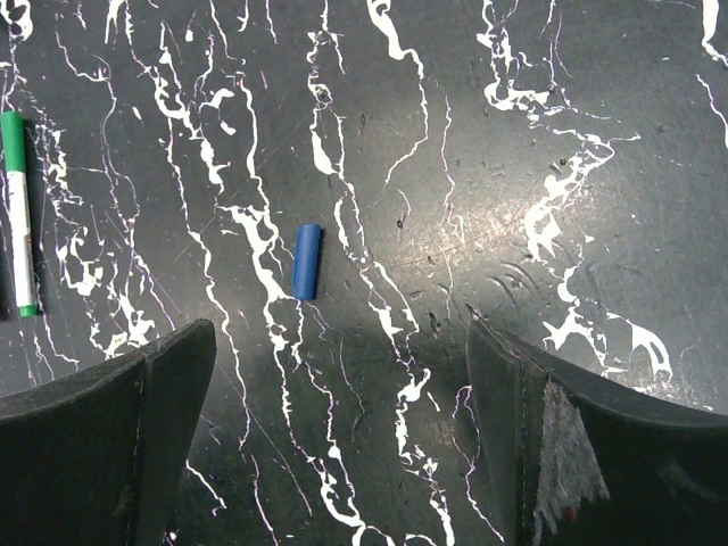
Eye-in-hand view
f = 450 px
Estimate the distance from the fingertips to the small blue pen cap seen at column 309, row 232. [millimetres] Leave out the unit.
Answer: 105
What's the left-right separation from the fingertips to the green cap seen at column 14, row 137, in millimetres? Leave out the unit. Use signs: + is left.
Answer: 230
Measured only along the gripper's pointing direction, how far away from the fingertips is the green cap seen at column 14, row 137, in millimetres? Leave out the unit.
Answer: 190
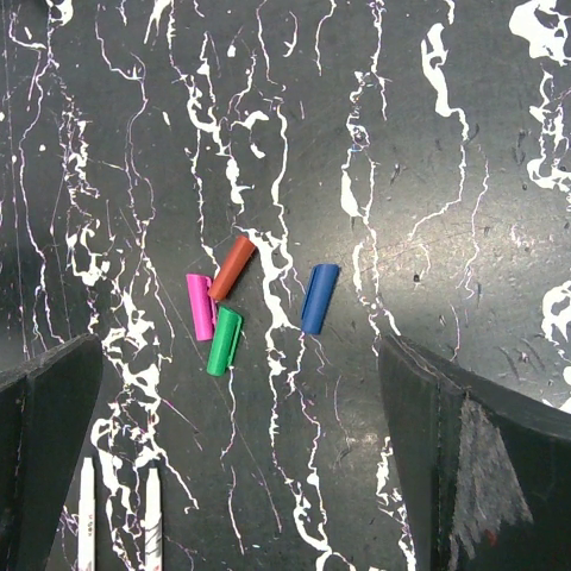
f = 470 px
Estimate the distance from the fingertips to the blue cap seen at column 324, row 276. [millimetres] Leave out the unit.
Answer: 124
What's the left-right separation from the fingertips to the red-brown cap seen at column 236, row 261, in millimetres? Leave out the unit. Use signs: + is left.
Answer: 7
Measured only along the gripper's pointing direction, how far away from the fingertips is the magenta cap seen at column 205, row 306, in millimetres? Leave out the unit.
Answer: 94
